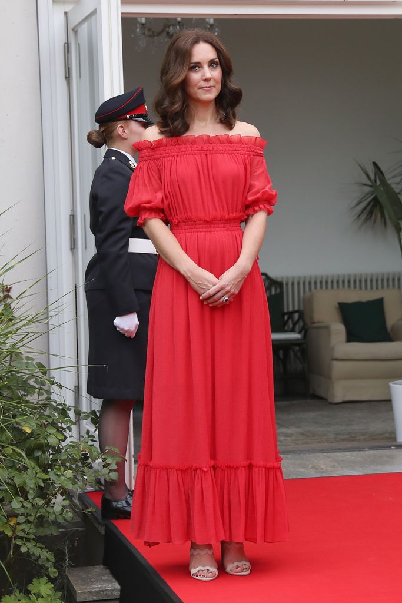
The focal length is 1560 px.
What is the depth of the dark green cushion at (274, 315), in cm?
1419.0
